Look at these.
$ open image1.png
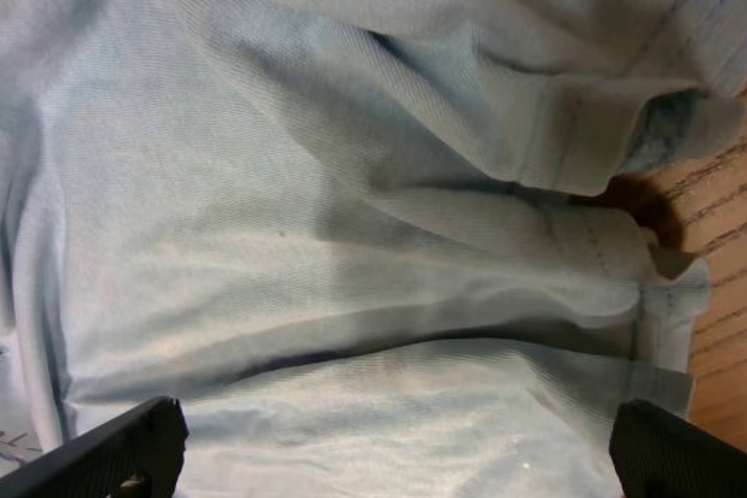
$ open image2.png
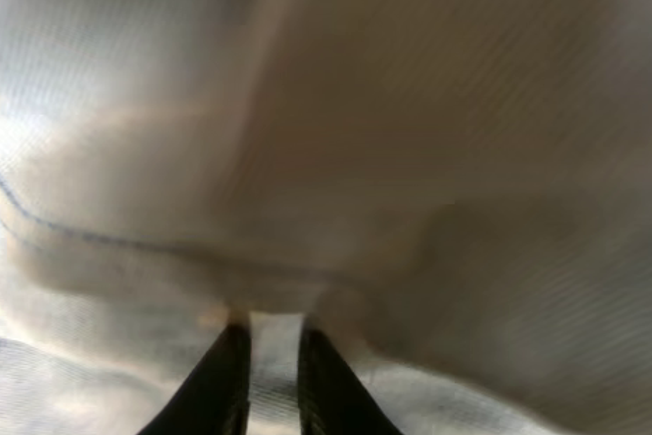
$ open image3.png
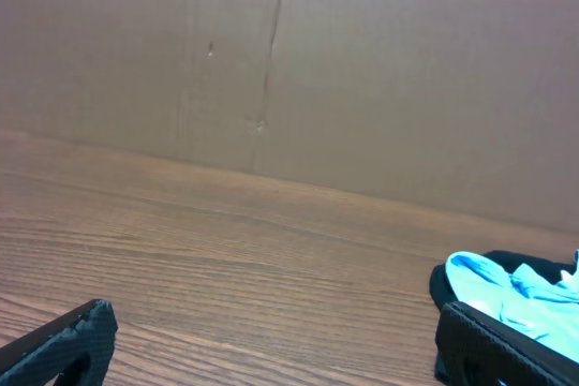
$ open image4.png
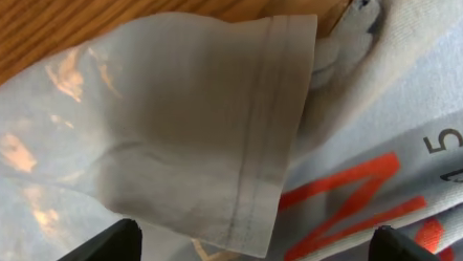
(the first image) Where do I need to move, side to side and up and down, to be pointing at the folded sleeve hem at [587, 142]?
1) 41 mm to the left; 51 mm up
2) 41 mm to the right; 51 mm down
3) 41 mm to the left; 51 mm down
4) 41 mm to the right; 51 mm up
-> 4)
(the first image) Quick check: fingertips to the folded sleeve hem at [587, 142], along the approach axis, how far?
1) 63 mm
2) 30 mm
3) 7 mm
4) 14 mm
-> 2)
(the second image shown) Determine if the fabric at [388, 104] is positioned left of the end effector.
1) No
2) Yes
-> 1)
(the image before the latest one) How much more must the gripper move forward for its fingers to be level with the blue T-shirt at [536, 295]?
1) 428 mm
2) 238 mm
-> 2)
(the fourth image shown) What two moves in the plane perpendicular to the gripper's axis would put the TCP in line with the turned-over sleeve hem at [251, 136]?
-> 2 mm to the left; 10 mm up
